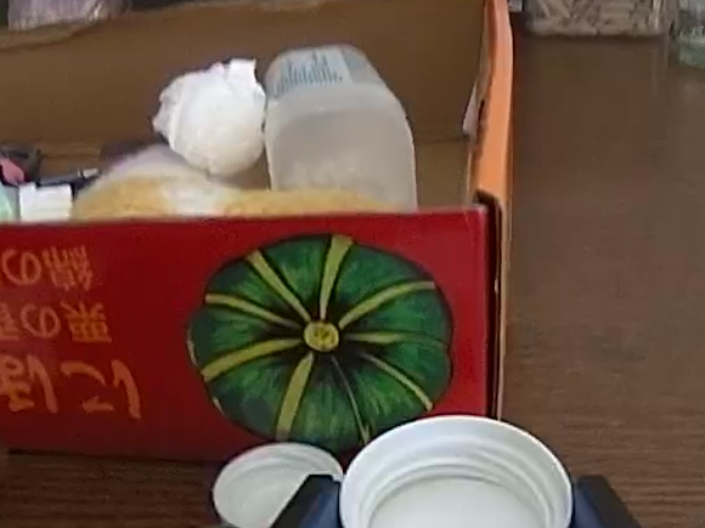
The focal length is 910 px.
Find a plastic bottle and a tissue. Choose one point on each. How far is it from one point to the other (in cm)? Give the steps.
Plastic bottle: at (336, 126), depth ~ 25.4 cm
Tissue: at (208, 111), depth ~ 26.3 cm
Offset in the image plane ~ 4.1 cm
Depth offset = 26.3 - 25.4 = 0.9 cm
Total distance = sqrt(offset in the image plane**2 + depth offset**2) = sqrt(4.1**2 + 0.9**2) = 4.2 cm
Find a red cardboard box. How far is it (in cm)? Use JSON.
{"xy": [161, 335], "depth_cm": 19.5}
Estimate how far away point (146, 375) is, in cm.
20.2
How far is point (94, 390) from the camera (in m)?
0.205
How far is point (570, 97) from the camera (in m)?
0.467
